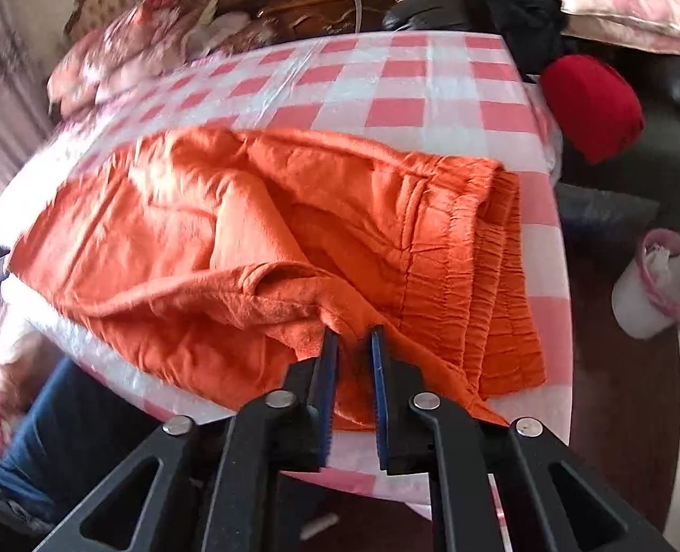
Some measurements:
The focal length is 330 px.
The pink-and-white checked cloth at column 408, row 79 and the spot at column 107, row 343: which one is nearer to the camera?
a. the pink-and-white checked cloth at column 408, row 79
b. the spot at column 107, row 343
b.
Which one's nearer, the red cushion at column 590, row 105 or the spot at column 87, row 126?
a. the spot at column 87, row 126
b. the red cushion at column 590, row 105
b.
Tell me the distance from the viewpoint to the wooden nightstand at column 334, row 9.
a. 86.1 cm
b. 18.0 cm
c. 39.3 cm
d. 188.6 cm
a.
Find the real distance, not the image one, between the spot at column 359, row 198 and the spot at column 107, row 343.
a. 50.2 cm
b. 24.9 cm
b.
